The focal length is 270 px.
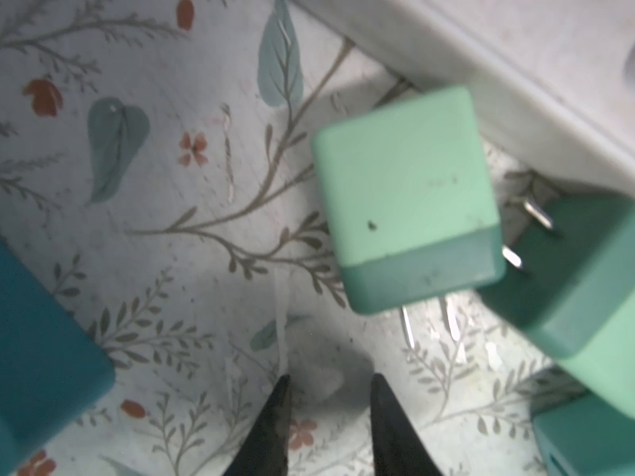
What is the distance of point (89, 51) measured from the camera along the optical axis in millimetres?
88

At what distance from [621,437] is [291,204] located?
120mm

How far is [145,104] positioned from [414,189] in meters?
0.088

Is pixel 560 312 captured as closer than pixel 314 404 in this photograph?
Yes

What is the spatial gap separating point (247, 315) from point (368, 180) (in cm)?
6.3

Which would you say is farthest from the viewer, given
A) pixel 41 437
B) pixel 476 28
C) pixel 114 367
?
pixel 114 367

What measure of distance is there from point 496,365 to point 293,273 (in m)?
0.079

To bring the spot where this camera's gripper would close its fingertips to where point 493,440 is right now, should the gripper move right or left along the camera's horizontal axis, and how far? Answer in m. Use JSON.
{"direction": "right", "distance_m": 0.062}

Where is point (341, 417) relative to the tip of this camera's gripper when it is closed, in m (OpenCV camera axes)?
(0.005, 0.012, 0.006)

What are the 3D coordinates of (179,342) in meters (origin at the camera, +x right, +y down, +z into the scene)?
(-0.050, 0.035, 0.099)

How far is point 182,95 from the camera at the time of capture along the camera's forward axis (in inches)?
3.45

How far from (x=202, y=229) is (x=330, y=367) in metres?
0.064

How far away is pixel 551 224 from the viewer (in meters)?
0.071

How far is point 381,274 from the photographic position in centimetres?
6.6

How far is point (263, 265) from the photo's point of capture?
9.4 cm

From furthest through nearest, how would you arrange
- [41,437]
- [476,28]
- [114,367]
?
[114,367], [41,437], [476,28]

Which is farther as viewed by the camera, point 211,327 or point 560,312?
point 211,327

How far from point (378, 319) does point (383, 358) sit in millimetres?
14

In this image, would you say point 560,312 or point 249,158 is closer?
point 560,312

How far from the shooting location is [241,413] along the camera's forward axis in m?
0.102

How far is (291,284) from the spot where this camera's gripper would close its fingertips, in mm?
38

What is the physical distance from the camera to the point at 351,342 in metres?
0.095

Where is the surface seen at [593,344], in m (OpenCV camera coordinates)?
(0.067, 0.024, 0.061)

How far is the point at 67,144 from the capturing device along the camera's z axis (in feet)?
0.302

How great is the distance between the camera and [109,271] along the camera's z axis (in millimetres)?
97

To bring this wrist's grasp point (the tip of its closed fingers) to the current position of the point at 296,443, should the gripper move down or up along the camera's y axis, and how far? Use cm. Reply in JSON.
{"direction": "down", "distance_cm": 2.2}

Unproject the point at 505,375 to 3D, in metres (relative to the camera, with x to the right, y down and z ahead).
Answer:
(0.068, 0.046, 0.093)
